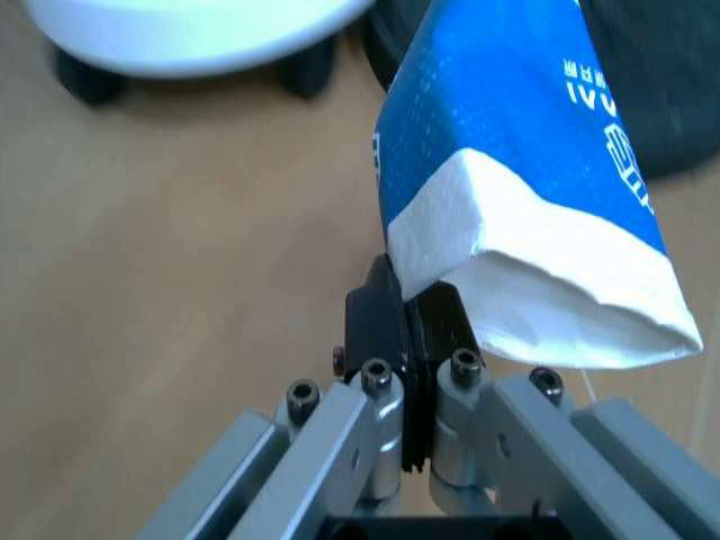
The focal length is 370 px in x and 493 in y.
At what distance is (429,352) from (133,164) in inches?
13.85

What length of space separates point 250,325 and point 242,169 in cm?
12.9

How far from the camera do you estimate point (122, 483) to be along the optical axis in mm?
218

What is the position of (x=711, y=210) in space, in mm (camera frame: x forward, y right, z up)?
(299, 295, 39)

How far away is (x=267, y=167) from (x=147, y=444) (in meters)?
0.197

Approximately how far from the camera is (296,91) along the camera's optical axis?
1.187ft

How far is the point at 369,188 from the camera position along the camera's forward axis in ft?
1.060

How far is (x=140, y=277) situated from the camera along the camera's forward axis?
287 millimetres

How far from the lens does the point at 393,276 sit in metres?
0.126

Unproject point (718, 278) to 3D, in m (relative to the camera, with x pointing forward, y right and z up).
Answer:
(0.272, 0.273, -0.002)

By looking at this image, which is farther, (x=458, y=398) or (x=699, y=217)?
(x=699, y=217)

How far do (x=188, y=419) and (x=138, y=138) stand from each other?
0.795 ft

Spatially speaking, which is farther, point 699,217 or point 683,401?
point 699,217

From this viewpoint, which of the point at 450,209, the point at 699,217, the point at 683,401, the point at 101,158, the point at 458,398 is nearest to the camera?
the point at 458,398

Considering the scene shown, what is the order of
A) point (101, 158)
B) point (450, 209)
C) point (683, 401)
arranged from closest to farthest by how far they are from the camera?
point (450, 209) < point (683, 401) < point (101, 158)

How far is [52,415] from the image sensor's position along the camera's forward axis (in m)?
0.238

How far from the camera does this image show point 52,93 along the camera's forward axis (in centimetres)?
40.8

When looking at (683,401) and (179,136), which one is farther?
(179,136)

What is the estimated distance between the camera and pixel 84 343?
0.262 metres

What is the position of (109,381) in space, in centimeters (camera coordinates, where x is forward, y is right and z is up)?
(24.8, -16.9, -5.5)

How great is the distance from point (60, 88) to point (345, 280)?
0.391m

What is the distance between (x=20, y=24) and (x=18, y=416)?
0.469 meters

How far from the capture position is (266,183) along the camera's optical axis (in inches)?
12.98
